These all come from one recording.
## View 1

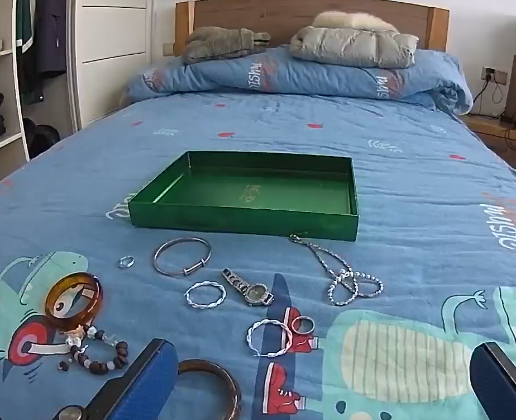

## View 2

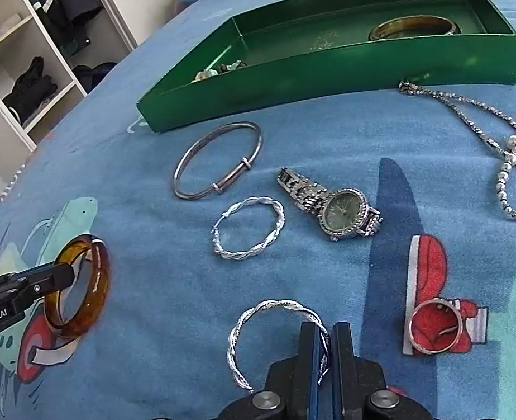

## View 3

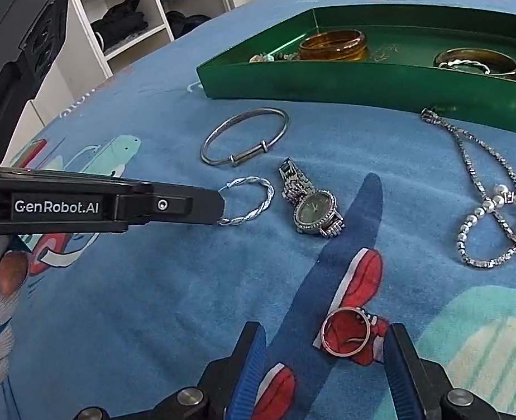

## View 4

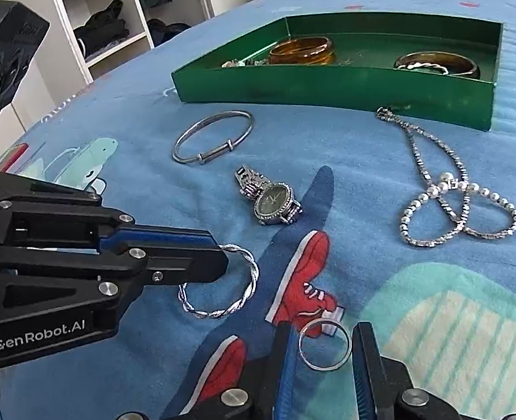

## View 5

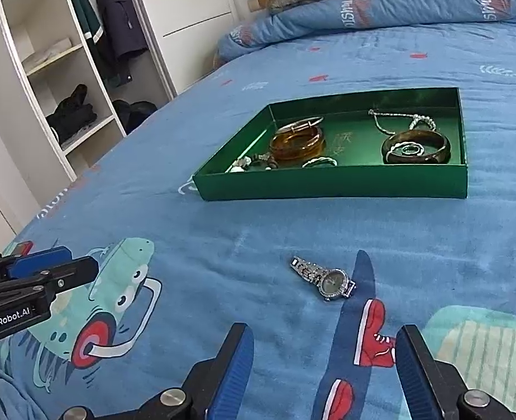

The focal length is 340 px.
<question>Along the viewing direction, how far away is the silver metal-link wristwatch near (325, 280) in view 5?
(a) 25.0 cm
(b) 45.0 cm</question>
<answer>a</answer>
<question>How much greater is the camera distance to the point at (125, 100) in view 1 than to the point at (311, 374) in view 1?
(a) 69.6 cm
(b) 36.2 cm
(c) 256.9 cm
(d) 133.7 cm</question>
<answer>d</answer>
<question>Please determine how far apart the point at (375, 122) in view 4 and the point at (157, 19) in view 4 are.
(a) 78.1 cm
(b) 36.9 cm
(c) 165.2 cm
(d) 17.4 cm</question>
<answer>c</answer>
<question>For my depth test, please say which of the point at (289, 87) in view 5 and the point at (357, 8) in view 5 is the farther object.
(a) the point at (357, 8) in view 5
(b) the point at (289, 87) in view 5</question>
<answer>a</answer>
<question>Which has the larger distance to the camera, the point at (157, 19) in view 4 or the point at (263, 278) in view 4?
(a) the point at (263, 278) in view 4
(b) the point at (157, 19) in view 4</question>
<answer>b</answer>
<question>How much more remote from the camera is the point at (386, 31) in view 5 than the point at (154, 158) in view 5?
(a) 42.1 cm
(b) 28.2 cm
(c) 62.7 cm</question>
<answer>a</answer>
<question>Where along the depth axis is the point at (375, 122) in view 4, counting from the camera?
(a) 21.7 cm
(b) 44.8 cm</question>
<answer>a</answer>
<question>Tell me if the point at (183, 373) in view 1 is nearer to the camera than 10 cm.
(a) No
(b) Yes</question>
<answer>a</answer>
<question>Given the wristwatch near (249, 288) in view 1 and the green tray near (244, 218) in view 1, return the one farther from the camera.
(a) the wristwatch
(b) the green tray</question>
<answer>b</answer>
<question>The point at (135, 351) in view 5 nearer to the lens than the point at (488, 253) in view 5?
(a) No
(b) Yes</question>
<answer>a</answer>
